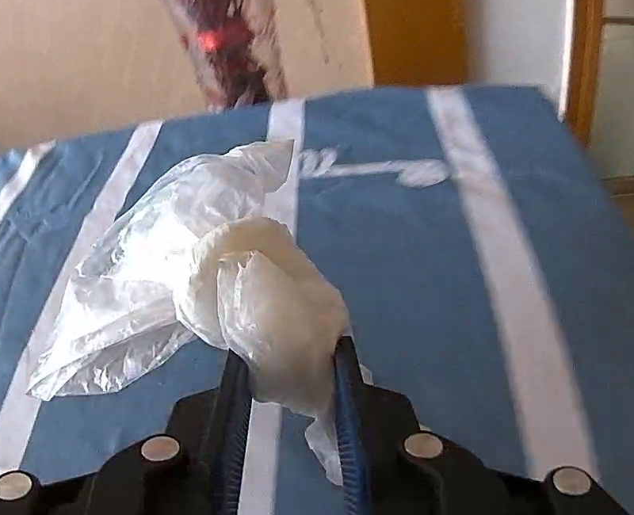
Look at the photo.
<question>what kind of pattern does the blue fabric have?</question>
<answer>it has wide pale stripes running across it.</answer>
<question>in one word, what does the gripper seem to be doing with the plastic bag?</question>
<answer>holding</answer>
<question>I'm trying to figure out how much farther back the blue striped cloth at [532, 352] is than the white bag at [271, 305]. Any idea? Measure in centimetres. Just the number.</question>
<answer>9.4</answer>
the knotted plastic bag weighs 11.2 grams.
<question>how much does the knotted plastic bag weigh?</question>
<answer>11.2 grams</answer>
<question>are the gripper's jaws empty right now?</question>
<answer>no, they're holding a knotted plastic bag.</answer>
